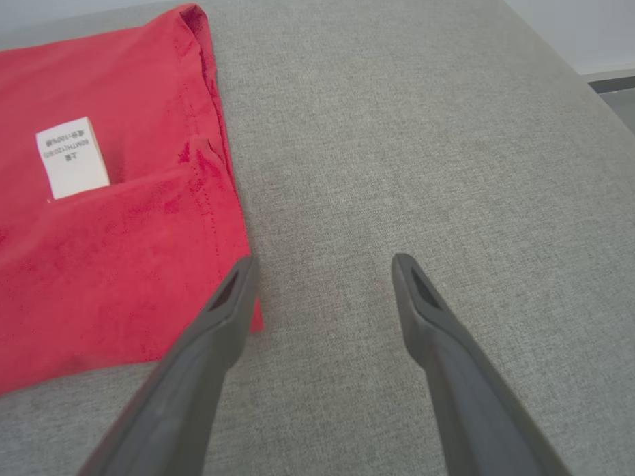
[request] will need to grip the white care label, how wide is it
(A) 4.4 cm
(B) 2.5 cm
[reply] (B)
[request] So how far away from us is the red garment in this picture?
(A) 58.4 cm
(B) 14.0 cm
(C) 28.6 cm
[reply] (B)
[request] Say the depth of the grey cushion.
(A) 13.3 cm
(B) 19.2 cm
[reply] (B)
